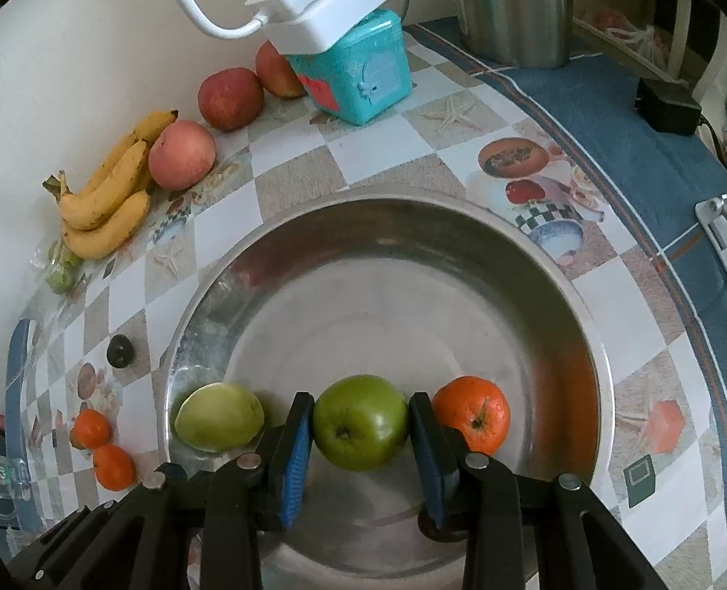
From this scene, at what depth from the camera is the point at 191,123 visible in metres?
0.245

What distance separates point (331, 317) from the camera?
0.591ft

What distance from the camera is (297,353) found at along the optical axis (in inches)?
7.01

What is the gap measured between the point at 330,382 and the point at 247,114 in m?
0.287

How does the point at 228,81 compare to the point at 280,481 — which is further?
the point at 228,81

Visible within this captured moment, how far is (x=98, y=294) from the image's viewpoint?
27.1 centimetres

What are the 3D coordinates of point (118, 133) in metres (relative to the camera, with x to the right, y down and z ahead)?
(-0.326, -0.228, 0.294)

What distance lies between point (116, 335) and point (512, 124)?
0.361m

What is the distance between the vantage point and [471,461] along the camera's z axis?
74 millimetres

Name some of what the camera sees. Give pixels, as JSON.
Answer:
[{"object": "kettle", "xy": [515, 10]}, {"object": "dark fruit", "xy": [442, 525]}]

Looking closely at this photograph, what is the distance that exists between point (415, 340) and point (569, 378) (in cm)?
8.0

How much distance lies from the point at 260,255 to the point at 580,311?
170 mm

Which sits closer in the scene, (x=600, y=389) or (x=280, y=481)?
(x=280, y=481)

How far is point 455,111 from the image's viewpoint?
8.60 inches

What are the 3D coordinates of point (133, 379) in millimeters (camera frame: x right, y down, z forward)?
(-196, 68, 213)

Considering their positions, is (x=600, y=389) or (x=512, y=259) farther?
(x=512, y=259)

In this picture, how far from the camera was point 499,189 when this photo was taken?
0.181 metres

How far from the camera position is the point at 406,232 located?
0.170 m
